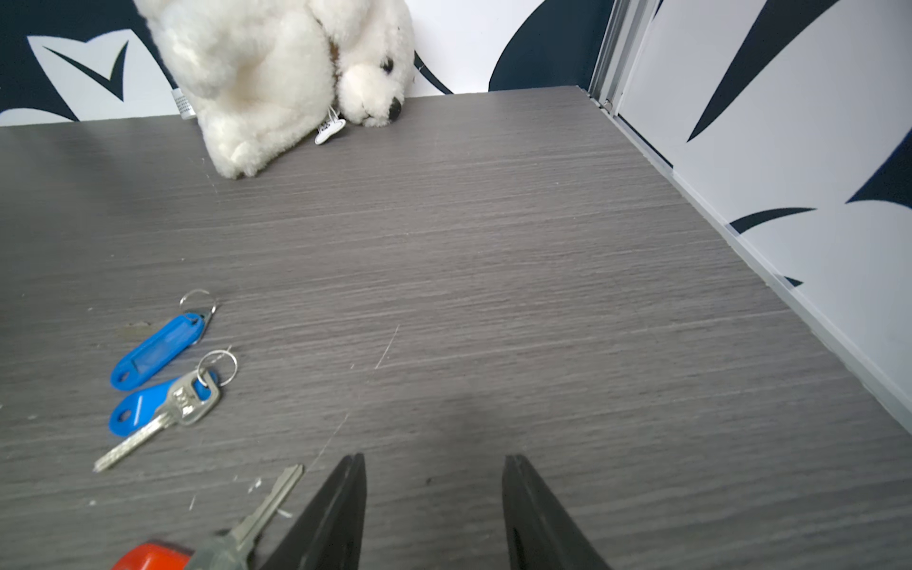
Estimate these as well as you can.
[request] Could you estimate how far the blue-tagged keys at pixel 158,350 is from the fingertips of the gripper? Reply in plain English.
[reply] Estimated at 0.182m.
